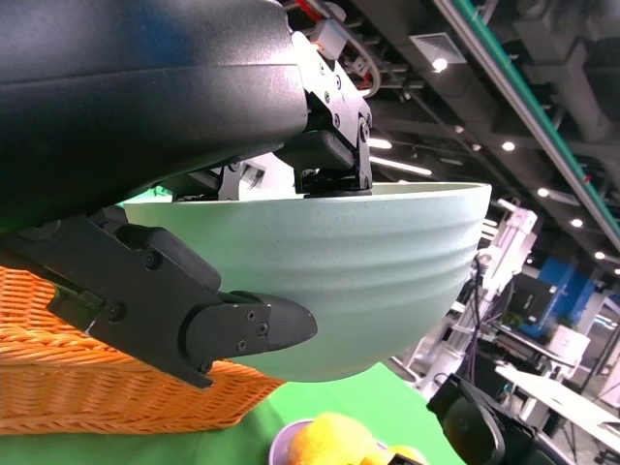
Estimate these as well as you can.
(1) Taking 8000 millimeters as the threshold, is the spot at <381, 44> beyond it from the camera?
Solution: No.
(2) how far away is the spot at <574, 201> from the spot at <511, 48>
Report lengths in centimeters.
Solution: 325.6 centimeters.
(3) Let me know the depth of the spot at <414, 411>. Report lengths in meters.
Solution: 0.613 meters.
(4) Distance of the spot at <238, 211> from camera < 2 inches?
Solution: No.
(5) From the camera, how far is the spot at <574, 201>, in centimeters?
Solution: 586.5 centimeters.
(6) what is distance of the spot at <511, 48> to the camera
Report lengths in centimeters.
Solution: 376.7 centimeters.
